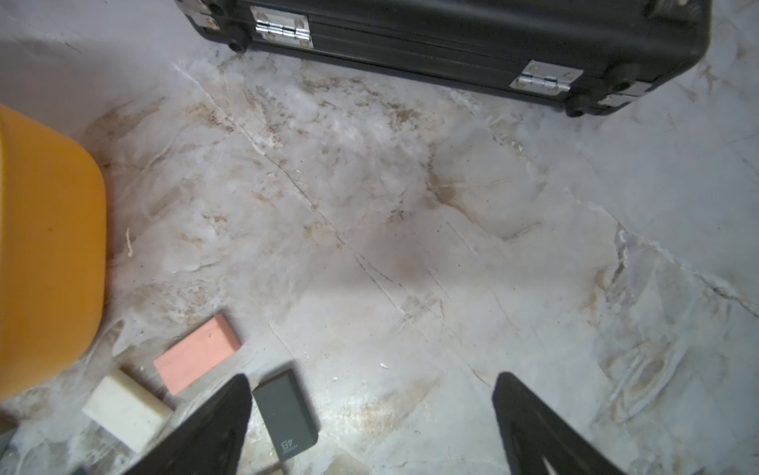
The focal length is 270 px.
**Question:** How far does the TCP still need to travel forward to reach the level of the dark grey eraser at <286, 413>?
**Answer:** 0.039 metres

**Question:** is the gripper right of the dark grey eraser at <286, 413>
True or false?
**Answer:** true

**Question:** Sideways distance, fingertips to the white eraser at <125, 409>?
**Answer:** 0.151 metres to the left

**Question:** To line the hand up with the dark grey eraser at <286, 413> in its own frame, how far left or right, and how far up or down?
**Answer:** 0.055 metres to the left, then 0.077 metres down

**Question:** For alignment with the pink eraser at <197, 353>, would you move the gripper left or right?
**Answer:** left

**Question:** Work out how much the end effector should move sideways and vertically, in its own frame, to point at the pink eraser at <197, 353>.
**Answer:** 0.111 metres to the left, then 0.047 metres down

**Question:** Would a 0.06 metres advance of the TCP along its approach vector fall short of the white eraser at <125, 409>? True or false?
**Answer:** false

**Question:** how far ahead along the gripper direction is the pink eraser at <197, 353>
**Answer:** 0.055 metres

